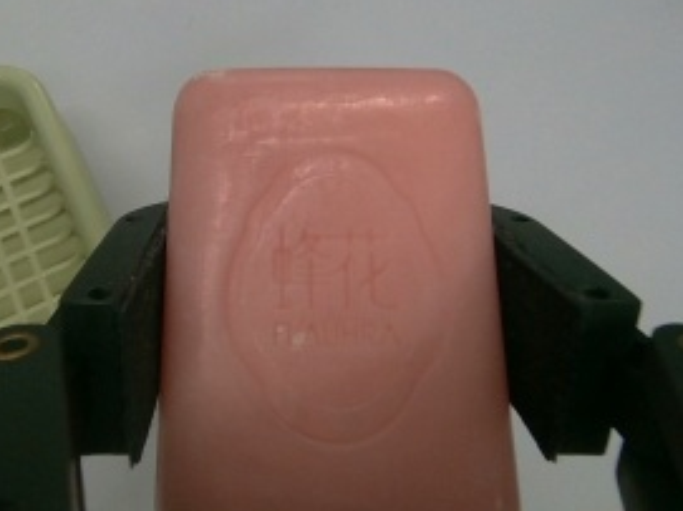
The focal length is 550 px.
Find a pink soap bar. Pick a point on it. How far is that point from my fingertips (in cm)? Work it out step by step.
Where the fingertips would meet: at (309, 248), depth ≈ 11.4 cm
Pink soap bar: at (333, 406), depth ≈ 7.1 cm
Ahead = object depth − fingertip depth = 7.1 − 11.4 = -4.3 cm
Right of the fingertips ≈ 0.0 cm
Down from the fingertips ≈ 1.8 cm
Straight-line distance = √(ahead² + right² + down²) = √((-4.3)² + 0.0² + 1.8²) = 4.7 cm
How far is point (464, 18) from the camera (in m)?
0.246
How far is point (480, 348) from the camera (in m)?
0.075
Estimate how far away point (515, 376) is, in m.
0.078
